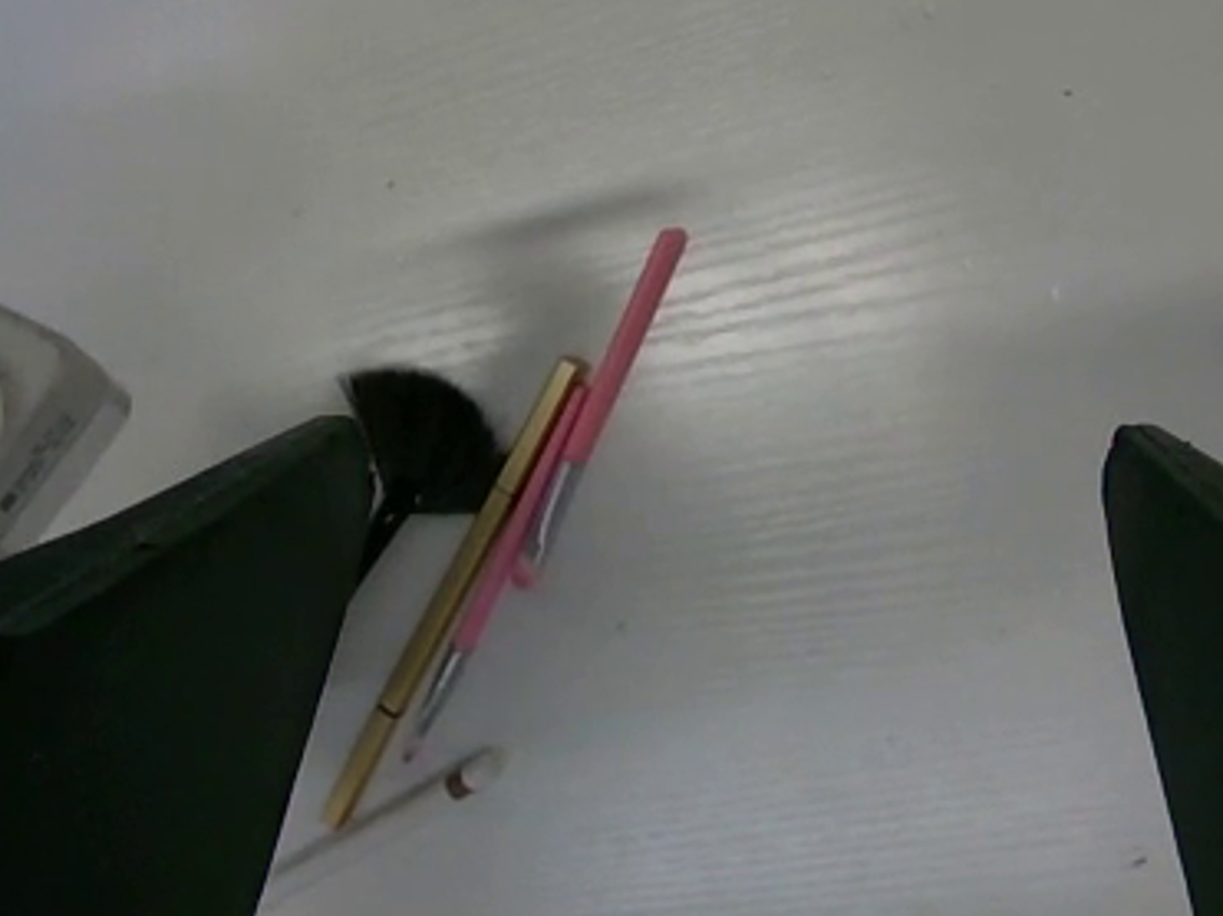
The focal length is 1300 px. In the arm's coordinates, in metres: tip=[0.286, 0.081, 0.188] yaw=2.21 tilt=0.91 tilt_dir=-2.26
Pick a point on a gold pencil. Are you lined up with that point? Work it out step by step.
Gold pencil: at (463, 574)
Where the gripper would land, going straight down: (976, 365)
Error right in the picture ≈ -0.138 m
Error up in the picture ≈ -0.060 m
Picture right, in the arm's axes = (cos(yaw), sin(yaw)) = (cos(2.21), sin(2.21)) = (-0.597, 0.803)
Picture up, in the arm's axes = (-sin(yaw), cos(yaw)) = (-0.803, -0.597)
Move = error right × picture right + error up × picture up = -0.138 × (-0.597, 0.803) + (-0.060) × (-0.803, -0.597) = (0.131, -0.075) m
Target = tip + move = (0.286, 0.081) + (0.131, -0.075) = (0.417, 0.006) m
Length of the move = √(0.131² + (-0.075)²) = 0.151 m
Lined up (within 0.02 m)? 0.151 ≥ 0.02, so no
